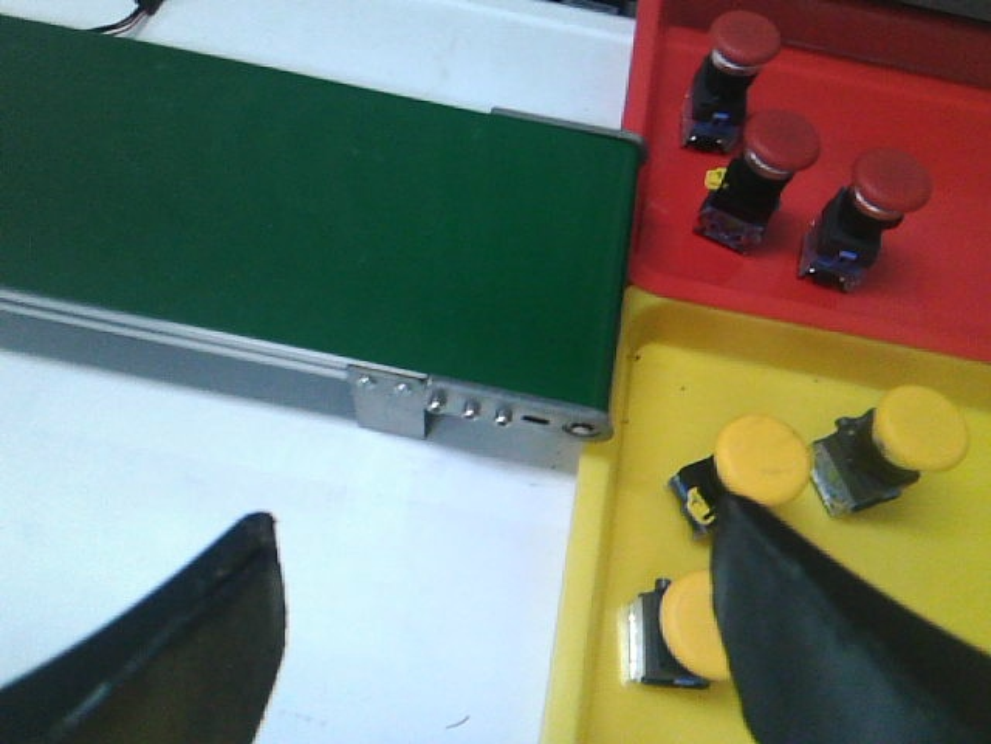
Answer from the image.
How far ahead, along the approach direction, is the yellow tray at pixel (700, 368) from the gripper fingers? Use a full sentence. In the pointing direction, the distance still to close between the jaws and the yellow tray at pixel (700, 368) is 27.7 centimetres.
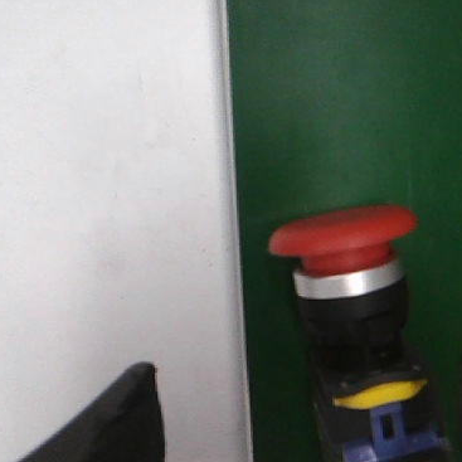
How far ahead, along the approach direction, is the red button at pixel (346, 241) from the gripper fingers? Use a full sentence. In the pointing direction, the distance still to close between the jaws and the red button at pixel (346, 241) is 4.4 centimetres.
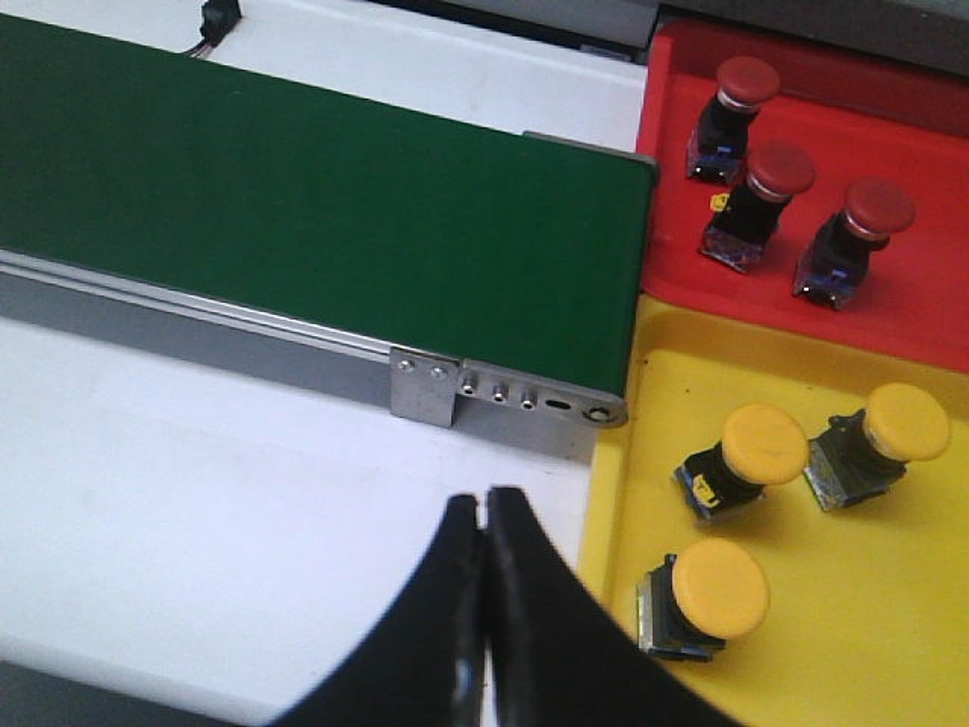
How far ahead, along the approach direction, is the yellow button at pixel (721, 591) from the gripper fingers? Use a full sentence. In the pointing direction, the distance still to close between the jaws and the yellow button at pixel (721, 591) is 14.2 centimetres.
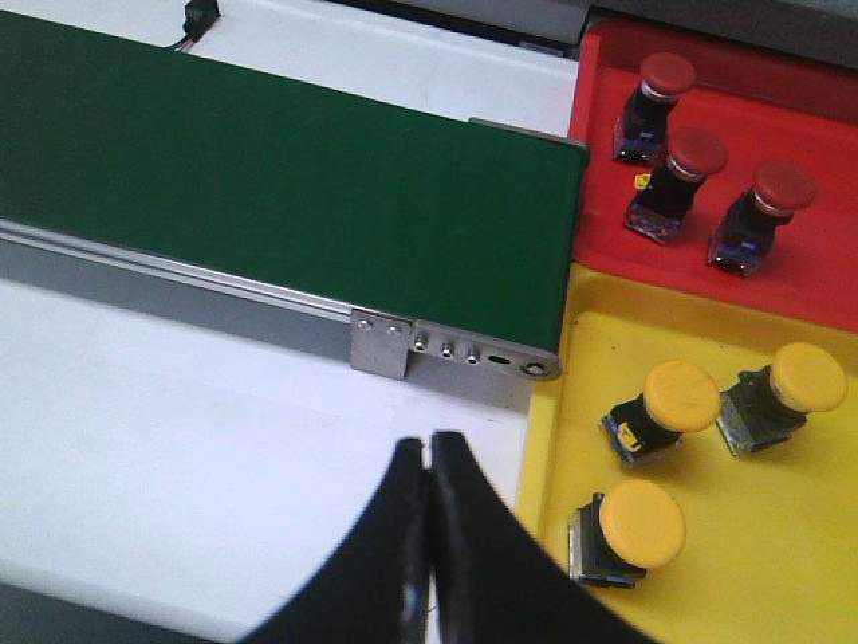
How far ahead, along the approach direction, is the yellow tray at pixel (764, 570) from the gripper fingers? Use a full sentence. In the pointing direction, the distance still to close between the jaws and the yellow tray at pixel (764, 570) is 19.0 centimetres.
